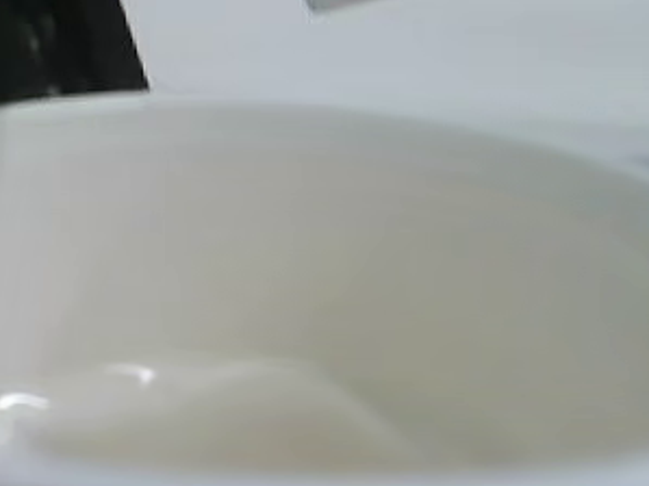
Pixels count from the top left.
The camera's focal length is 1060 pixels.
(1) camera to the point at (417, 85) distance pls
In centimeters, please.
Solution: 44.7 centimeters
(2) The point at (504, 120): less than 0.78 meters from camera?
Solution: yes
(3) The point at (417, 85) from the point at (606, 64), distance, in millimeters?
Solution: 80 millimeters
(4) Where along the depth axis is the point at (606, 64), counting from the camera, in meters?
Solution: 0.465 meters
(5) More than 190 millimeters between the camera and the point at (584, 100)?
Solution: yes
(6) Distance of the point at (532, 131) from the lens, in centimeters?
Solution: 40.1 centimeters
